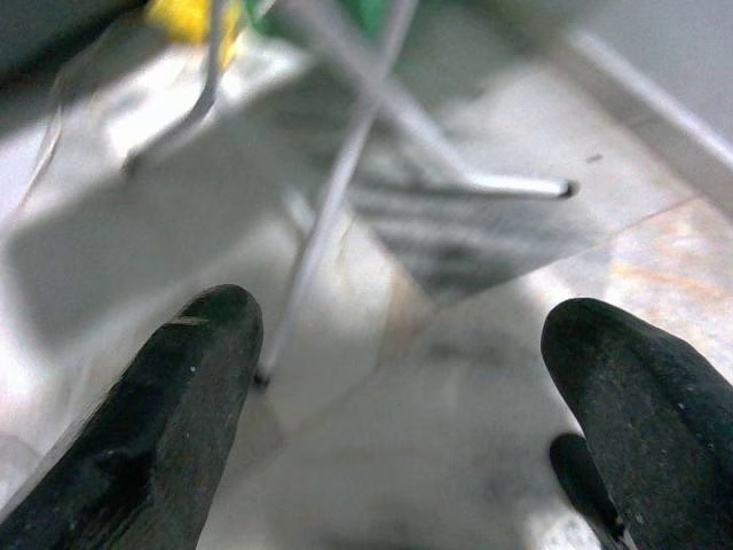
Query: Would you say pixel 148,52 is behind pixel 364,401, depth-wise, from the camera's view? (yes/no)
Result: Yes.
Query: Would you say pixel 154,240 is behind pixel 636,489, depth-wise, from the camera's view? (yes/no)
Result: Yes.
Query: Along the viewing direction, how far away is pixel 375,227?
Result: 77.2 cm.
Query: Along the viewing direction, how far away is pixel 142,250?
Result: 81.2 cm.
